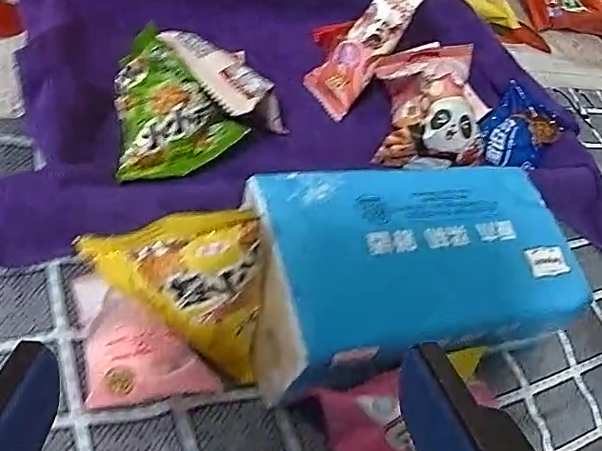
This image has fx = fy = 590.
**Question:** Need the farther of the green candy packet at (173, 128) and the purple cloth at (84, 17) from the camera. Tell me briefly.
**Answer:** the purple cloth

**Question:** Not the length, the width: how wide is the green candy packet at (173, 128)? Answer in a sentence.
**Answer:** I'd put it at 6.2cm.

